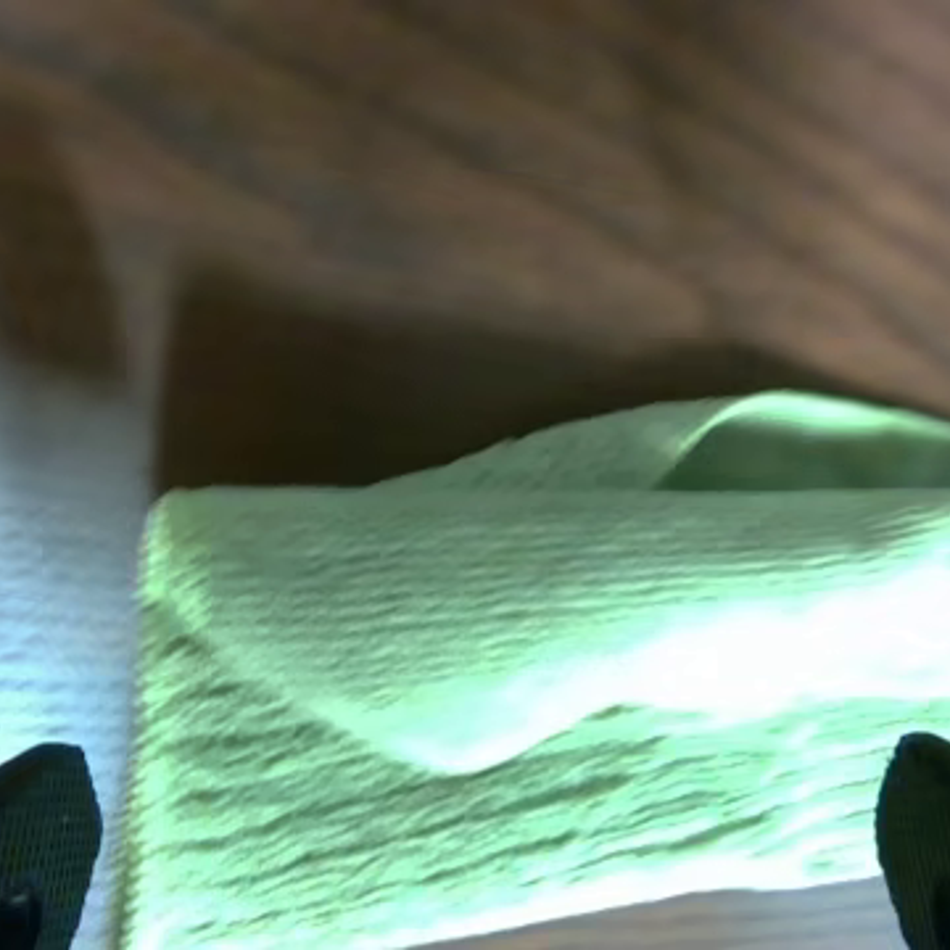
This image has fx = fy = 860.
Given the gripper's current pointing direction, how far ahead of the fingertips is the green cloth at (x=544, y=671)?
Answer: About 3.6 centimetres along the axis.
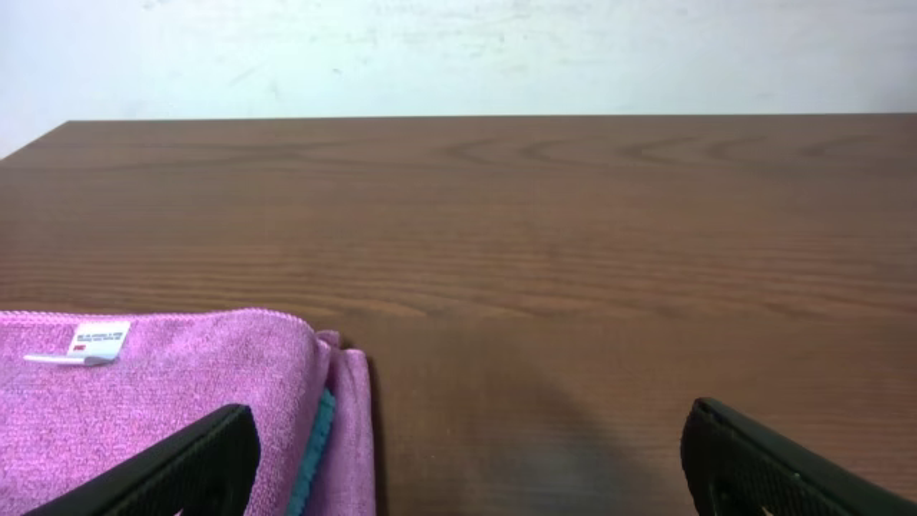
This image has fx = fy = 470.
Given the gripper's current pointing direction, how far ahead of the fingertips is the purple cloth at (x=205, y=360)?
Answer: About 8.4 centimetres along the axis.
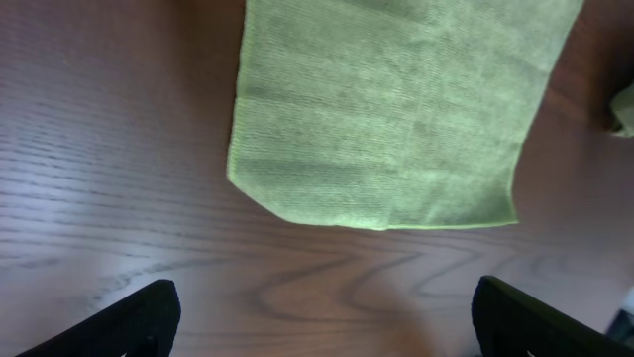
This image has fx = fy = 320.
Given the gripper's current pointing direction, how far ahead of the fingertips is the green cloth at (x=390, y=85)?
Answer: About 18.0 centimetres along the axis.
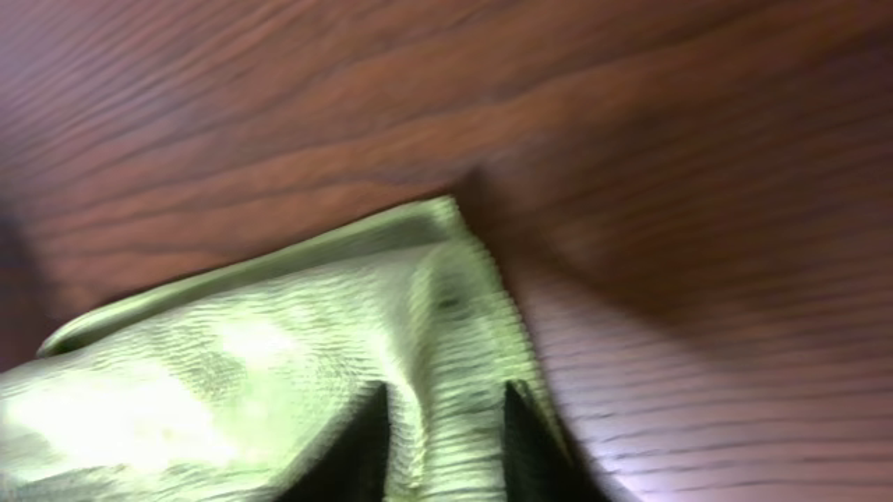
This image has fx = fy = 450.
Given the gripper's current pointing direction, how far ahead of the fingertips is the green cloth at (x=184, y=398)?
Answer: About 5.5 centimetres along the axis.
